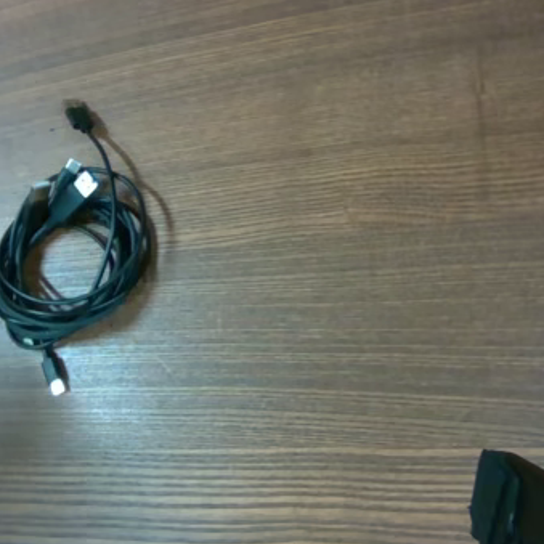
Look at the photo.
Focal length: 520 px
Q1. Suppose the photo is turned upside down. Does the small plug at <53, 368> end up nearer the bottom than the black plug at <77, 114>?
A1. no

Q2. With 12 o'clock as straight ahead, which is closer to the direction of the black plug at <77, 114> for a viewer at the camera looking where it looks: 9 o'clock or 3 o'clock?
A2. 9 o'clock

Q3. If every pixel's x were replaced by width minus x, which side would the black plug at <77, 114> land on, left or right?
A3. right

